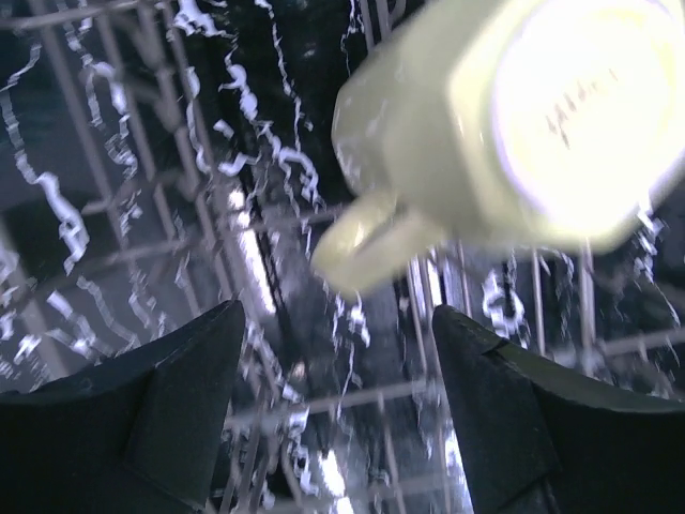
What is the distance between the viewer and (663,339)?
0.904 ft

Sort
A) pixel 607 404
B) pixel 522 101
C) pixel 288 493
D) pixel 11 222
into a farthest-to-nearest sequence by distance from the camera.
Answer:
pixel 288 493 > pixel 11 222 > pixel 522 101 > pixel 607 404

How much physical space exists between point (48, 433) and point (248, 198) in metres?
0.203

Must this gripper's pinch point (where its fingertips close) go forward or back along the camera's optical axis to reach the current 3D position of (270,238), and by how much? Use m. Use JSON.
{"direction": "forward", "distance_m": 0.104}

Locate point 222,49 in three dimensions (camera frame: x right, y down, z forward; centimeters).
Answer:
(-6.6, -11.4, 22.3)

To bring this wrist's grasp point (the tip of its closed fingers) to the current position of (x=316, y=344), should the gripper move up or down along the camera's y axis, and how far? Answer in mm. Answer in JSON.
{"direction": "down", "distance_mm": 35}

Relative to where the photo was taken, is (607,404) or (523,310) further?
(523,310)

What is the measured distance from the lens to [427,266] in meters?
0.260

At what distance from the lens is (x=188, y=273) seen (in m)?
0.259

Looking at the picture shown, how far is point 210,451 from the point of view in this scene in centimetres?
11.6

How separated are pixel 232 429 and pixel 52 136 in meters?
0.216

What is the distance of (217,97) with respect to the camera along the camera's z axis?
0.230 metres

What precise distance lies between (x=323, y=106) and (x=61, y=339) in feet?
0.739

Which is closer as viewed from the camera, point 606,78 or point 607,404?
point 607,404

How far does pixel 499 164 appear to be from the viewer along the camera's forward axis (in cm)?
9.4

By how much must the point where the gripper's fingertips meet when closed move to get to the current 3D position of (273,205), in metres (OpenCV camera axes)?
(-0.040, -0.052, 0.098)

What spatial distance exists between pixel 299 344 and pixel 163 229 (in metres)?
0.111

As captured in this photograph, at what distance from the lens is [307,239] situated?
0.832ft

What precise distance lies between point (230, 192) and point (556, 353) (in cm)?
23.5

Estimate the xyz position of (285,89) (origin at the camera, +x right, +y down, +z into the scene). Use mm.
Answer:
(-32, -95, 230)

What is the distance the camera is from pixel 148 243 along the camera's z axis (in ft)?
0.830

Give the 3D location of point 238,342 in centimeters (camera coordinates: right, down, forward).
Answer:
(-3.7, 2.8, 14.4)

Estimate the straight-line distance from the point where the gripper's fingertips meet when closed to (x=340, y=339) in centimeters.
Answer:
12.8

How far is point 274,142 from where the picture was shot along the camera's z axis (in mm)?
238

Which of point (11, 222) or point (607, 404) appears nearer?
point (607, 404)

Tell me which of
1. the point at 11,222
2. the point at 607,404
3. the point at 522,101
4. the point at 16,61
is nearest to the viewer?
the point at 607,404
